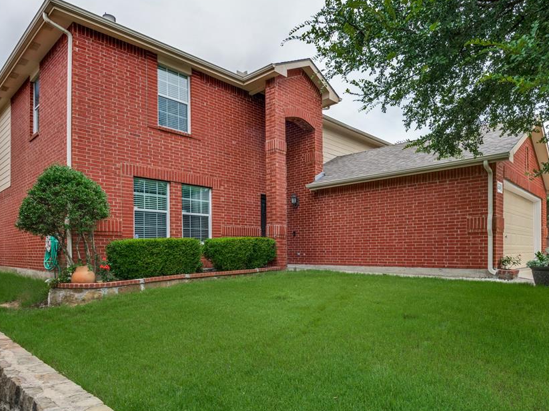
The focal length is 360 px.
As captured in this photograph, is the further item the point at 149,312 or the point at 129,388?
the point at 149,312

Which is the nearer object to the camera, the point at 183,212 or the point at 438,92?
the point at 438,92

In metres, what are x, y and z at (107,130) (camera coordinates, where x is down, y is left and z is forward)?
(-1.65, 3.70, 7.94)

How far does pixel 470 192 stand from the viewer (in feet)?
26.9

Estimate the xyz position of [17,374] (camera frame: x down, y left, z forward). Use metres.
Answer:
(1.41, 2.15, 2.98)

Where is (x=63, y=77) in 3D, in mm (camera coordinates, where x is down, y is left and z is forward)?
(-2784, 4601, 7818)

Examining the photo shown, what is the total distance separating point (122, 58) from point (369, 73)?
20.4ft

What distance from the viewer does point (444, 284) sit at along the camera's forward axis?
6.89 m

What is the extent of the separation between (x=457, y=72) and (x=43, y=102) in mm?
8933

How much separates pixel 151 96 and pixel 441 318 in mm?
7719

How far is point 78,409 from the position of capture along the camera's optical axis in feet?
7.66

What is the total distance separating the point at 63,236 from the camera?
678 cm

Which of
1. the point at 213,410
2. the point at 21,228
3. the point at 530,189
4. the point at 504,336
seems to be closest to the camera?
the point at 213,410

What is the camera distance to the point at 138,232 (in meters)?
8.31

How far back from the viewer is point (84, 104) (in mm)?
7635

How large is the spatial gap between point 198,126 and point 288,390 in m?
8.01

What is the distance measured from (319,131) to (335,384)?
963cm

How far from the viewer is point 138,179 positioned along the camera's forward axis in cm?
845

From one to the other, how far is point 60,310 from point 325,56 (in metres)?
5.49

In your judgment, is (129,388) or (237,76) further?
(237,76)

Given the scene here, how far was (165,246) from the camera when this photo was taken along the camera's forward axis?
7.42 meters

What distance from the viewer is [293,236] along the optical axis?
1156cm

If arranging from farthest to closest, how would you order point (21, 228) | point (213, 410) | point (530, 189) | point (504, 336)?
point (530, 189) > point (21, 228) > point (504, 336) > point (213, 410)
